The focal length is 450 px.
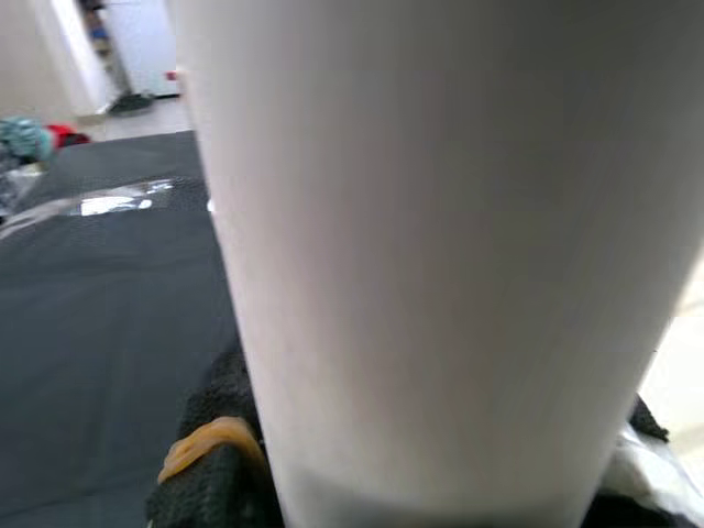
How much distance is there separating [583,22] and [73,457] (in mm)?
298

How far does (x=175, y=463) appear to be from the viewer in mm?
60

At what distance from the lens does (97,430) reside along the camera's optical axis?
254 mm

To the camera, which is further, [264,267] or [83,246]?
[83,246]

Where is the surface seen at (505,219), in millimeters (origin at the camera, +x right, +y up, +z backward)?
(14, 4, -41)

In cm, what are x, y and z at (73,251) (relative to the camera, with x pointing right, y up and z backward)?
(-25.9, 0.6, -40.5)

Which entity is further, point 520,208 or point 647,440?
point 647,440

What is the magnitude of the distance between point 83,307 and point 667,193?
1.271 ft

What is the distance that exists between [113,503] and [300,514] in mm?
212

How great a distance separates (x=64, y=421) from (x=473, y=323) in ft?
0.97

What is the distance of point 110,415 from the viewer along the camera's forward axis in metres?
0.26

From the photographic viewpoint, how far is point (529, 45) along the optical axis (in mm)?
35

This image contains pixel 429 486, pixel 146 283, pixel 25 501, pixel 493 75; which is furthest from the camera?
pixel 146 283

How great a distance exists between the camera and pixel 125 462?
0.24 meters

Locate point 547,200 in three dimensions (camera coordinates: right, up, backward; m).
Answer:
(0.017, 0.005, -0.040)

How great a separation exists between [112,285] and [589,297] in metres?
0.39

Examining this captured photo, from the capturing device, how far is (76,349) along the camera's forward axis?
0.31m

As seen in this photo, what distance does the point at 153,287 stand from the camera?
35.9 cm

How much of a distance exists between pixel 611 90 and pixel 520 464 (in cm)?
4.5

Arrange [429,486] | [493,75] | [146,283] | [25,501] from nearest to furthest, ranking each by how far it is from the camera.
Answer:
[493,75]
[429,486]
[25,501]
[146,283]

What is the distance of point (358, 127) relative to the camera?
3.8 centimetres

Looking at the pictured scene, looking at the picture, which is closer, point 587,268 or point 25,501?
point 587,268

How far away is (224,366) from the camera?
0.07m
